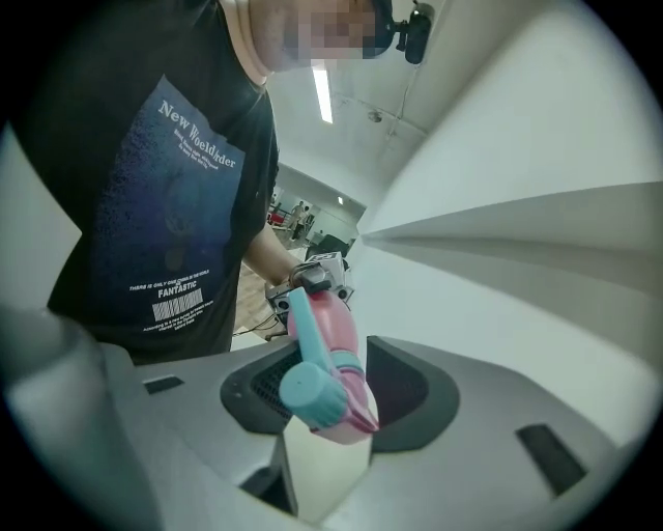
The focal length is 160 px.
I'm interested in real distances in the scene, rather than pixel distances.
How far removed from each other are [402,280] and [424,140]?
6.452 ft

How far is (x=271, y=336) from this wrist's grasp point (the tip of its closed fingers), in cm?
157.9

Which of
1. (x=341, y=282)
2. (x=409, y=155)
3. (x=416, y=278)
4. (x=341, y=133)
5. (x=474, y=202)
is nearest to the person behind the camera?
(x=341, y=282)

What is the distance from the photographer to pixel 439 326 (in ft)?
1.440

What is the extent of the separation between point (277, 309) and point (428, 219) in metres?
0.632

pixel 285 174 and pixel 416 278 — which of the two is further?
pixel 285 174

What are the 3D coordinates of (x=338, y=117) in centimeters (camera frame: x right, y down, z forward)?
(4.8, -270.7, 232.0)

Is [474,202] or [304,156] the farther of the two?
[304,156]

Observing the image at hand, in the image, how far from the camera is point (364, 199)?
3264 mm

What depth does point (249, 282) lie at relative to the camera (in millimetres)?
2071

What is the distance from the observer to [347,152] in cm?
313.5

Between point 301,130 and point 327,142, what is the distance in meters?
0.780

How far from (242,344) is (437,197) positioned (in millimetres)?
931

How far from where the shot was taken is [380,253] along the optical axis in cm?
165.7

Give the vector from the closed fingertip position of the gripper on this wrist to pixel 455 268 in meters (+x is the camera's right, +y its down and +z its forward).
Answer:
(0.459, -0.029, 0.399)

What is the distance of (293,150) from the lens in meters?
3.250

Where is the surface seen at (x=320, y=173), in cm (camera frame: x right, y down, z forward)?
(-34.3, -200.8, 328.1)

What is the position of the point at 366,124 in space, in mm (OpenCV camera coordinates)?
(549, -2462, 2255)

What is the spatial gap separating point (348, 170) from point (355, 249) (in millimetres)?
1790

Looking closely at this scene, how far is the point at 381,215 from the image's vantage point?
6.276 ft

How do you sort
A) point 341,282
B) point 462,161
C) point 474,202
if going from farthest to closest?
point 462,161
point 474,202
point 341,282

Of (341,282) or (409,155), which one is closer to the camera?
(341,282)

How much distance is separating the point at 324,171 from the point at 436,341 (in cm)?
370.9

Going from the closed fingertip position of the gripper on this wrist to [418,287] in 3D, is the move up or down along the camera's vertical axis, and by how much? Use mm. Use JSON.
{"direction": "down", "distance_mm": 71}

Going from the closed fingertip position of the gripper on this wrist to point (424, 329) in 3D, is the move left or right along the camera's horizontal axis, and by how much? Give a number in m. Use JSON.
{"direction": "right", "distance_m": 0.332}

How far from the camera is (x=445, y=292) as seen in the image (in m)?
0.493

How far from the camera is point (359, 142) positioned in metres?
2.869
